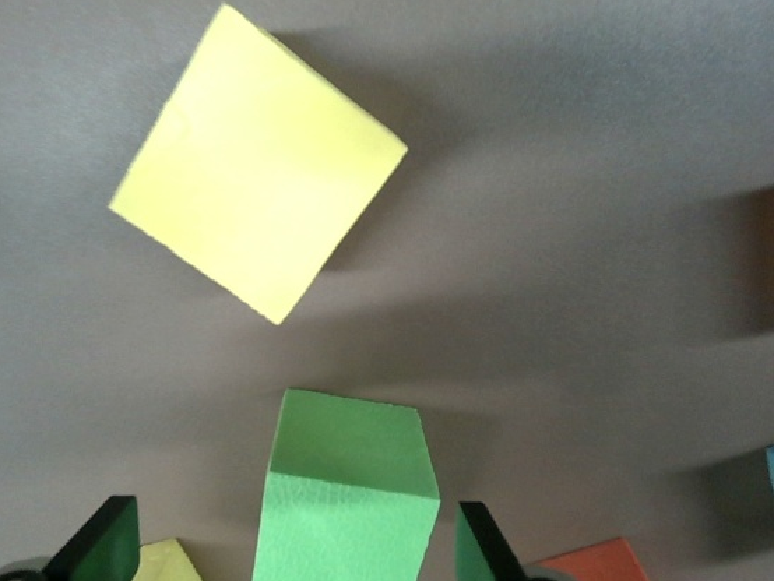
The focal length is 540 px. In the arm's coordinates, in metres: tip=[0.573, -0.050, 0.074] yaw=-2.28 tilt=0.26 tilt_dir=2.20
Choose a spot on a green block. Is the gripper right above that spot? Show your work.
Green block: at (344, 504)
Going straight down, the gripper lands at: (305, 478)
Offset right in the picture ≈ 0.014 m
Offset up in the picture ≈ -0.008 m
Picture right, in the arm's axes = (cos(yaw), sin(yaw)) = (cos(-2.28), sin(-2.28)) = (-0.651, -0.759)
Picture up, in the arm's axes = (-sin(yaw), cos(yaw)) = (0.759, -0.651)
Move = offset right * picture right + offset up * picture up = 0.014 * (-0.651, -0.759) + (-0.008) * (0.759, -0.651) = (-0.015, -0.005) m
Goal = tip + move = (0.573, -0.050) + (-0.015, -0.005) = (0.558, -0.055) m
Length of the move = sqrt((-0.015)^2 + (-0.005)^2) = 0.016 m
Lined up (within 0.02 m)? 0.016 < 0.02, so yes
